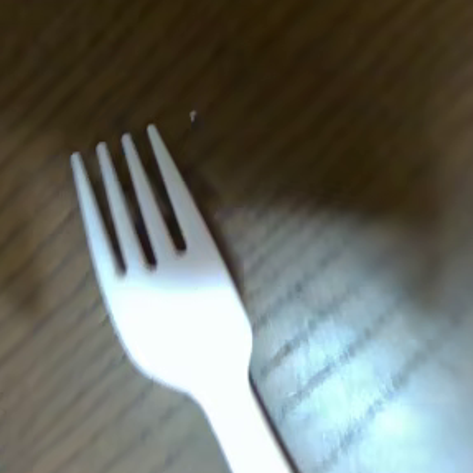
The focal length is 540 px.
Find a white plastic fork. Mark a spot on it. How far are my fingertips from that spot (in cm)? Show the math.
Where the fingertips would meet: pixel (237, 461), depth ≈ 9.5 cm
White plastic fork: pixel (172, 299), depth ≈ 10.6 cm
Ahead = object depth - fingertip depth = 10.6 - 9.5 = 1.1 cm
Right of the fingertips ≈ -1.3 cm
Down from the fingertips ≈ -2.8 cm
Total distance = √(ahead² + right² + down²) = √(1.1² + (-1.3)² + (-2.8)²) = 3.3 cm
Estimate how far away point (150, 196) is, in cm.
10.2
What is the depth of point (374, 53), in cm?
9.3
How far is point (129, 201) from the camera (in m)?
0.10
